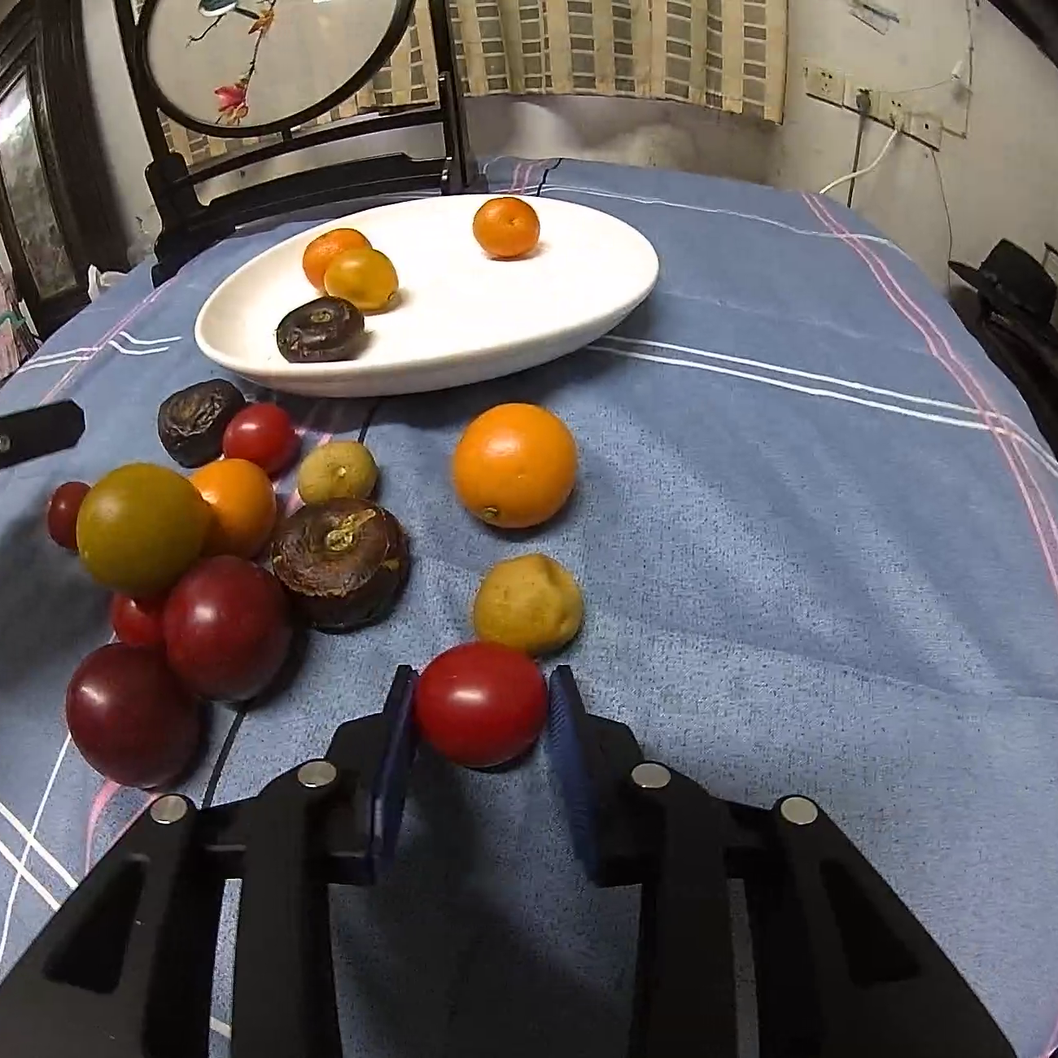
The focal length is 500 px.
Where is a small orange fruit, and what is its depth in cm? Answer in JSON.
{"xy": [516, 456], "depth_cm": 13.9}
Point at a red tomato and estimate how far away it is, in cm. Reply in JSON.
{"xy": [480, 696], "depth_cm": 10.4}
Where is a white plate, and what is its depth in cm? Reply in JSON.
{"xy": [471, 317], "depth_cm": 23.8}
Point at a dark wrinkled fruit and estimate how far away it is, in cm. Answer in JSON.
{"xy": [340, 556], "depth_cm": 13.8}
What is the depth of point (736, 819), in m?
0.07
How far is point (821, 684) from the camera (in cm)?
11.6
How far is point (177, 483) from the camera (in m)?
0.12
